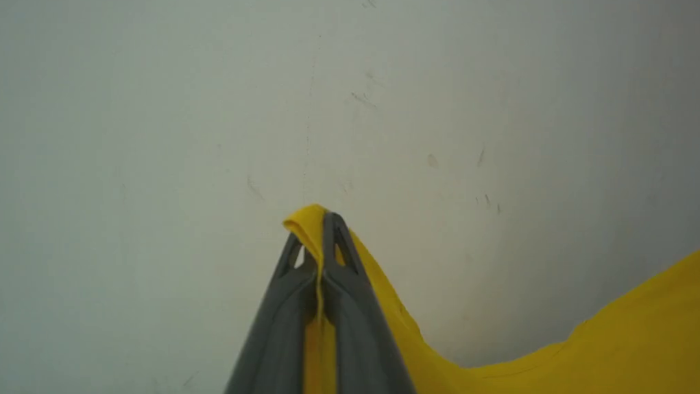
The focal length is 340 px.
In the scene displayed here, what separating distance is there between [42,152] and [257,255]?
225mm

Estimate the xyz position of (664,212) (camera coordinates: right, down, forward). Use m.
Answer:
(0.444, 0.022, 0.492)

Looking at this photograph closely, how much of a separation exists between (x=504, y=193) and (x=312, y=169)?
0.236m

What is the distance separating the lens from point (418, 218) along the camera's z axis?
40.2 cm

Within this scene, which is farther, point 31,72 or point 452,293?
point 452,293

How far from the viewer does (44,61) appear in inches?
10.71

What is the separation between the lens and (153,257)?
34.3 centimetres

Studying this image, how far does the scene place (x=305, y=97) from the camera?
1.102ft

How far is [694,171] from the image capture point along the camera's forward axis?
0.486 metres

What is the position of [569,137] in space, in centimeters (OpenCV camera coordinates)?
(26.8, -7.3, 42.2)

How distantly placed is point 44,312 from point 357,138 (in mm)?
370

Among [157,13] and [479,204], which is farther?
[479,204]

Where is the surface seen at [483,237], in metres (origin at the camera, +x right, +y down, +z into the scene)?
(0.162, 0.049, 0.430)

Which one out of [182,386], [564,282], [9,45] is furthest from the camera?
[564,282]

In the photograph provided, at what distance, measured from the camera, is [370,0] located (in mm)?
327

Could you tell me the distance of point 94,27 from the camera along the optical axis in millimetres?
275

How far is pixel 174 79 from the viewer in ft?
0.993

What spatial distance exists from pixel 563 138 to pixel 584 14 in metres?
0.145

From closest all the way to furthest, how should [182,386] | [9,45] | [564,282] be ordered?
[9,45] → [182,386] → [564,282]

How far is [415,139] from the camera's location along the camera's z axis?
0.376 meters

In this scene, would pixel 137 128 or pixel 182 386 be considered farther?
pixel 182 386

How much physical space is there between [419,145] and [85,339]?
0.415 m

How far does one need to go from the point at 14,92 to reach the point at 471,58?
0.446 metres
